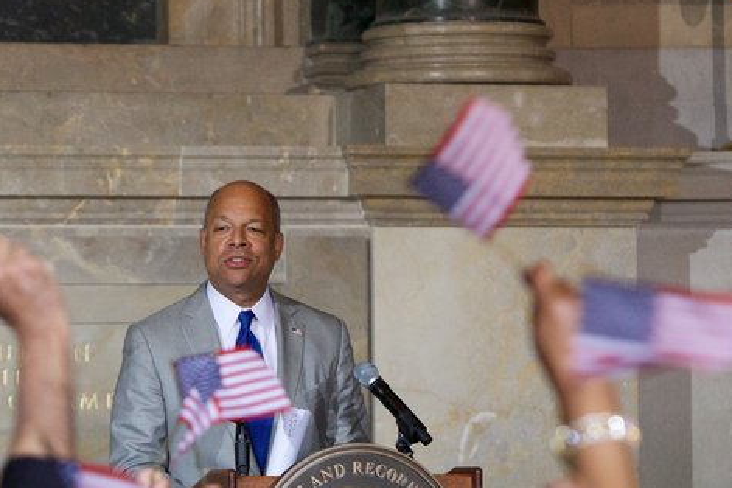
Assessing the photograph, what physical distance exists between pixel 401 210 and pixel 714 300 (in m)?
12.0

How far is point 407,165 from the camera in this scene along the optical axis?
1835cm

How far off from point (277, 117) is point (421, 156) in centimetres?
169

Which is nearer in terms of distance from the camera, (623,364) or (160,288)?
(623,364)

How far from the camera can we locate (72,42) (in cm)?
2092

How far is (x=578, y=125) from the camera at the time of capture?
18588 millimetres

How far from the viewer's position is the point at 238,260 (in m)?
14.4

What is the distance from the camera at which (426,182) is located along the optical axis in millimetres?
7903

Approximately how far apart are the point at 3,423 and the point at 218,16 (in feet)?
10.3

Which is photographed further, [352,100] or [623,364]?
[352,100]

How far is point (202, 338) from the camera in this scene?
14381 millimetres

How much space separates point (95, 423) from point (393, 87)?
179 cm

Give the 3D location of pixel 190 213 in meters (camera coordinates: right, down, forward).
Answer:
(-0.70, -0.12, 18.65)

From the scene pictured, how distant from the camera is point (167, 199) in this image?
1860 centimetres

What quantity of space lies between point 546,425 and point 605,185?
0.98 metres

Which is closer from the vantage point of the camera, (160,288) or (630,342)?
(630,342)

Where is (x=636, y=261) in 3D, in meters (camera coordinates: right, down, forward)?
(1.09, 0.07, 18.86)

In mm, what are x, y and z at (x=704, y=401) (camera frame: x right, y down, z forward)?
(1428, 665, 19655)

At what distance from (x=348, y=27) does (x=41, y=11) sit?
4.96 feet

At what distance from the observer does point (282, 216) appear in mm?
18686

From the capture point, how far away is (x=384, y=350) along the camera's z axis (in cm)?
1832
